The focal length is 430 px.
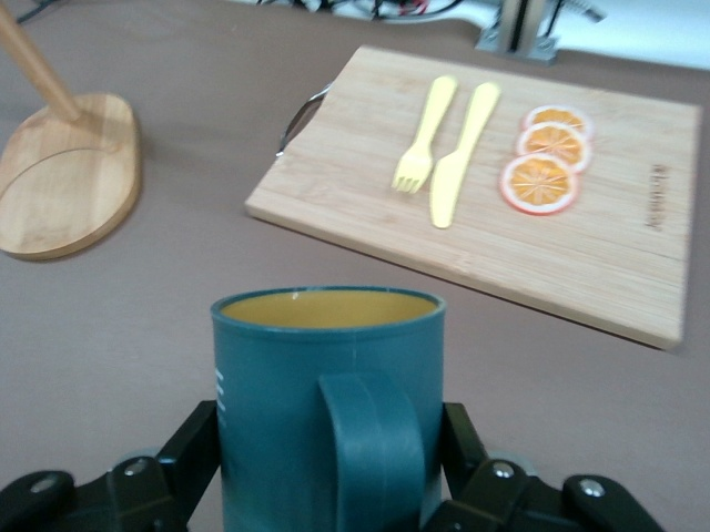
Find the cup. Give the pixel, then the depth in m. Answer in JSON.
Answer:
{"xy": [327, 388], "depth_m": 0.102}

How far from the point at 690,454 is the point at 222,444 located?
0.879 feet

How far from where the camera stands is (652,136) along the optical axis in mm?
361

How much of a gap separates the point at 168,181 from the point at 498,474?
1.285ft

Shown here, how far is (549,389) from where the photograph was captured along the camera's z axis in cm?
27.4

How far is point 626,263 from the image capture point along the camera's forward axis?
0.300 m

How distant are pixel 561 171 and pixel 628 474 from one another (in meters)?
0.219

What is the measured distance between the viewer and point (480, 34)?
0.480 metres

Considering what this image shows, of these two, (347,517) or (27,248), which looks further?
(27,248)

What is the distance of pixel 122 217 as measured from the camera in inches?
15.04

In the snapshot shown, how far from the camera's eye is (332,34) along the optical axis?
0.516 meters

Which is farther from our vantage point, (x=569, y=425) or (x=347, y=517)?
(x=569, y=425)

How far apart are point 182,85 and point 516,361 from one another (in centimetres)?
45.5

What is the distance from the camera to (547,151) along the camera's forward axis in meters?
0.353

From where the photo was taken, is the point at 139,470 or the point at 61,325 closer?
the point at 139,470

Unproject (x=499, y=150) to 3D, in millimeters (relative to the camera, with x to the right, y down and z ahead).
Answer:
(120, -103, 365)

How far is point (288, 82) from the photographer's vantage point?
0.471 meters

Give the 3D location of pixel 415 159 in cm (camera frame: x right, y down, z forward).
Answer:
(4.8, -9.4, 36.2)
